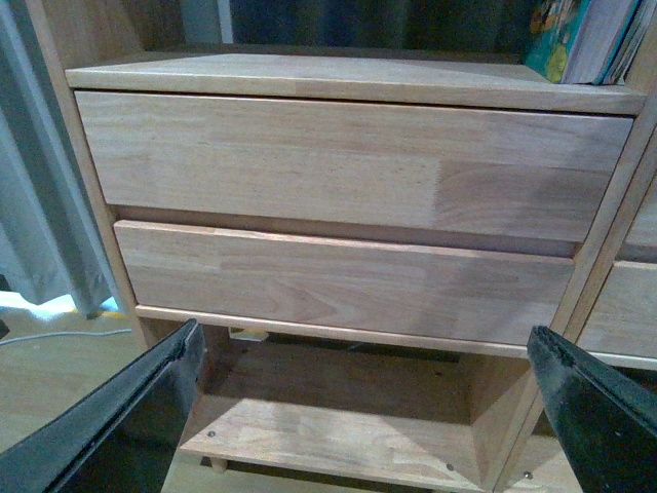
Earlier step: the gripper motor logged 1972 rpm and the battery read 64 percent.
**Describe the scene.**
A light wooden unit with two wide, plain drawer-like fronts stands in a room, with an open space above a low board at the bottom. A grey-blue curtain hangs on the left, and some books or folders stand on top at the right. Two dark gripper fingers reach in from the lower corners.

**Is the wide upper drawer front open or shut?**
Shut

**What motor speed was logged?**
The gripper motor logged 1972 rpm.

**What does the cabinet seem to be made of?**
It seems to be made of light-coloured wood.

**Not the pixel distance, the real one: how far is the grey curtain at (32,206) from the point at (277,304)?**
around 89.1 centimeters

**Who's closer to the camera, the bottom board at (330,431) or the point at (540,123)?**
the point at (540,123)

